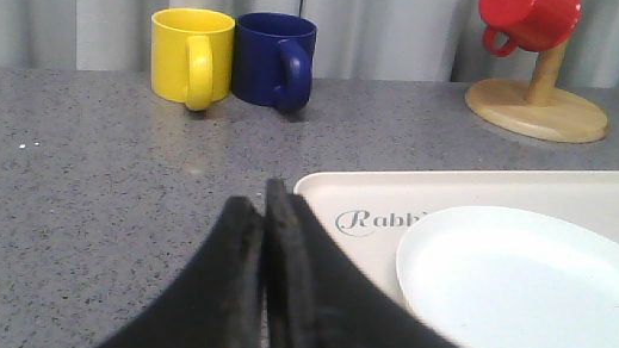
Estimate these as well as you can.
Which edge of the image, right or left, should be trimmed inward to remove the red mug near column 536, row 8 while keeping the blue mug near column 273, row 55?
right
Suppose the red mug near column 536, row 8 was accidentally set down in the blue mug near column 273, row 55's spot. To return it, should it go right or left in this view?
right
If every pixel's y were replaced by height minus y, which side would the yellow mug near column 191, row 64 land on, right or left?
left
